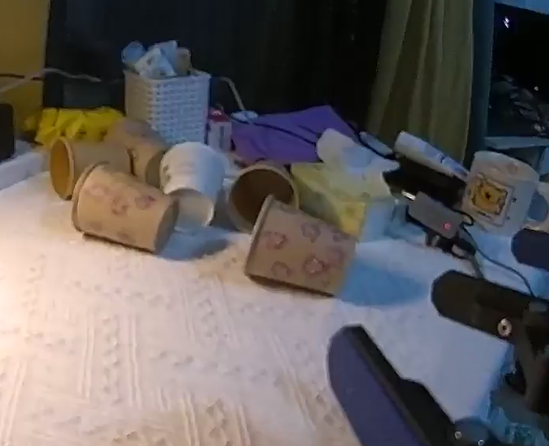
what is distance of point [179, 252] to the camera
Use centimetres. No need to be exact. Roughly 45 centimetres from the viewpoint.
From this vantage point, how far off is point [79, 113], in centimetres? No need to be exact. 57 centimetres, roughly.
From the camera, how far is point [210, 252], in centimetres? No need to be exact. Around 46 centimetres.
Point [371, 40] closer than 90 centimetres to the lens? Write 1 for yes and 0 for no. 0
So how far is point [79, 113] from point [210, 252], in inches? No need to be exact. Approximately 11 inches.
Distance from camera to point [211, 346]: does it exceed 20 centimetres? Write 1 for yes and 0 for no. 1
